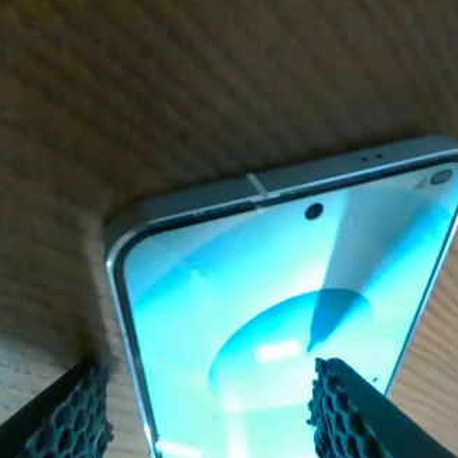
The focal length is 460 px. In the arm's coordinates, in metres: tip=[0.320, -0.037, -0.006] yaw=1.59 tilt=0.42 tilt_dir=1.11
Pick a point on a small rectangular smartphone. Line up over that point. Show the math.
Small rectangular smartphone: at (274, 263)
Going straight down, the gripper lands at: (197, 379)
Gap right in the image ≈ 0.015 m
Gap up in the image ≈ 0.029 m
Image right, in the arm's axes = (cos(yaw), sin(yaw)) = (cos(1.59), sin(1.59)) = (-0.019, 1.000)
Image up, in the arm's axes = (-sin(yaw), cos(yaw)) = (-1.000, -0.019)
Move = gap right × image right + gap up × image up = 0.015 × (-0.019, 1.000) + 0.029 × (-1.000, -0.019) = (-0.029, 0.014) m
Goal = tip + move = (0.320, -0.037) + (-0.029, 0.014) = (0.291, -0.023) m
Distance to move = √((-0.029)² + 0.014²) = 0.032 m
Lined up before moving (within 0.02 m)? 0.032 ≥ 0.02, so no
